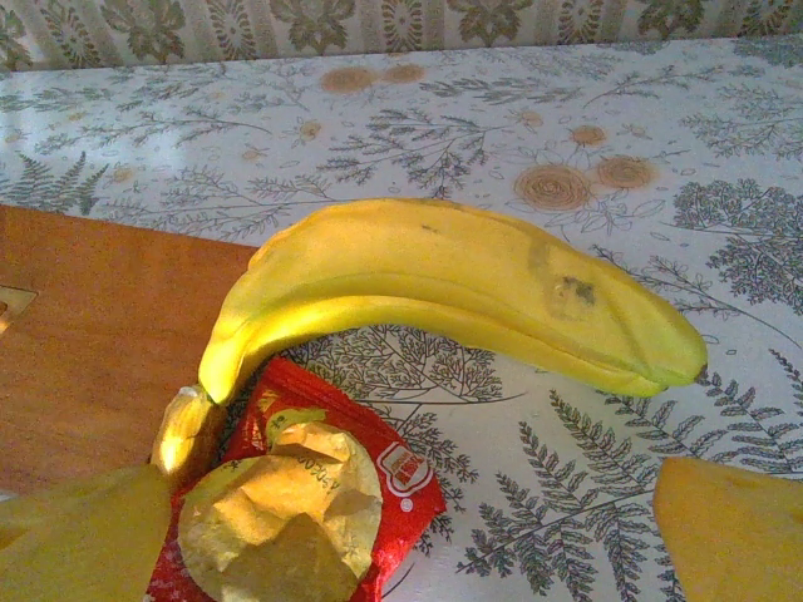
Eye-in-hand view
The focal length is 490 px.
camera frame (x forward, y right, z down): where is the banana relative to the fingertip point, in cm? (6.5, 1.0, -4.1)
Express the location of the red packet relative to the camera as a 3D vector in cm, with the axes being x forward, y right, z down. (14.8, -0.1, 5.2)
